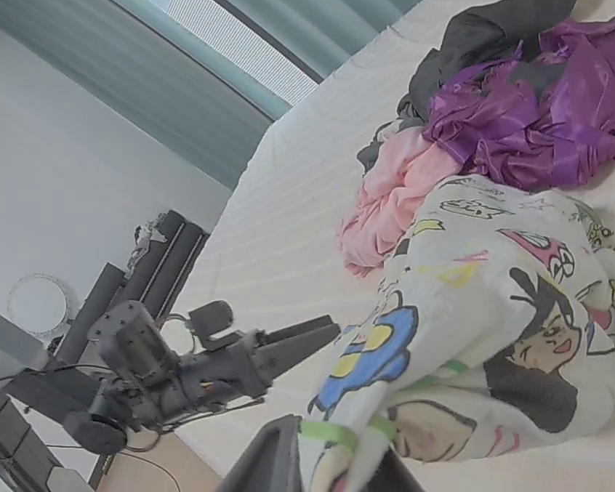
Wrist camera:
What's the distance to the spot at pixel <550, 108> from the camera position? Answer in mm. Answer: It's about 328 millimetres away.
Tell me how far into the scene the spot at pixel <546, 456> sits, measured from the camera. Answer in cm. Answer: About 24.0 centimetres.
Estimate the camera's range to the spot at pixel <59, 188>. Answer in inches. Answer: I'd estimate 109.2 inches.
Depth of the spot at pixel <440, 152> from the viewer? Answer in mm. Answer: 425 millimetres, roughly.
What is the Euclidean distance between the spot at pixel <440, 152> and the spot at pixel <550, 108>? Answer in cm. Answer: 13.6 centimetres or so.
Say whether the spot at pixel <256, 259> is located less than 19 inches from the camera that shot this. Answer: No
